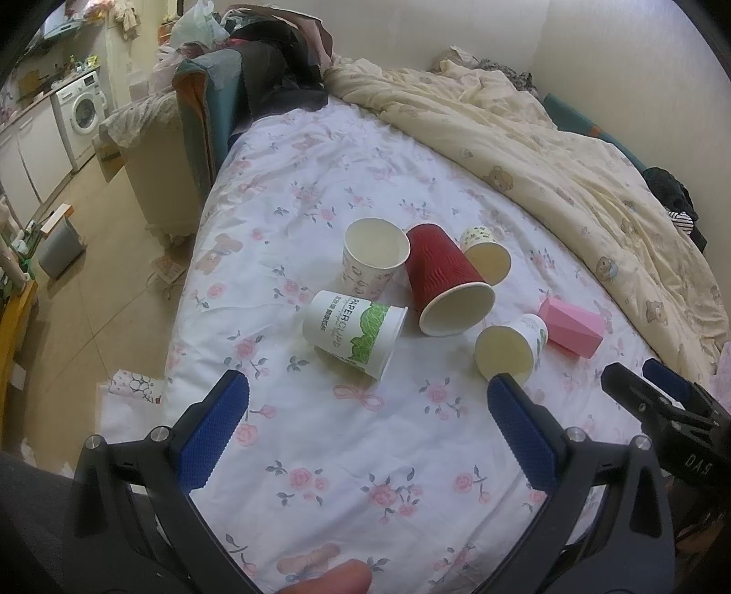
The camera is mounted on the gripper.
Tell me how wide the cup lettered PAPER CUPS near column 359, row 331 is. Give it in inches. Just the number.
2.2
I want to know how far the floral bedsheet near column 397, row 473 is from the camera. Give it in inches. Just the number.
8.3
